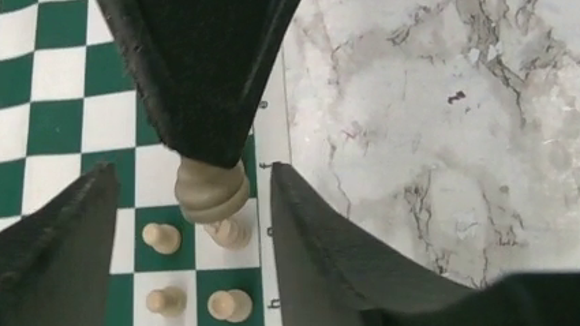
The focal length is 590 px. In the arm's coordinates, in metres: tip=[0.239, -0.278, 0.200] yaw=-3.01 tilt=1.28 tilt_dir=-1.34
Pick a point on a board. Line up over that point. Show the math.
Board: pixel (36, 115)
Going straight down, the gripper lands at: (316, 264)
Gap right in the image ≈ -0.176 m
Gap up in the image ≈ 0.102 m
Image right, in the arm's axes = (cos(yaw), sin(yaw)) = (cos(-3.01), sin(-3.01)) = (-0.991, -0.131)
Image up, in the arm's axes = (-sin(yaw), cos(yaw)) = (0.131, -0.991)
Move = gap right * image right + gap up * image up = -0.176 * (-0.991, -0.131) + 0.102 * (0.131, -0.991) = (0.188, -0.078) m
New position = tip + move = (0.239, -0.278) + (0.188, -0.078) = (0.427, -0.356) m
Distance to move = sqrt(0.188^2 + (-0.078)^2) = 0.204 m
Lined up to begin with (within 0.02 m)? 0.204 >= 0.02, so no
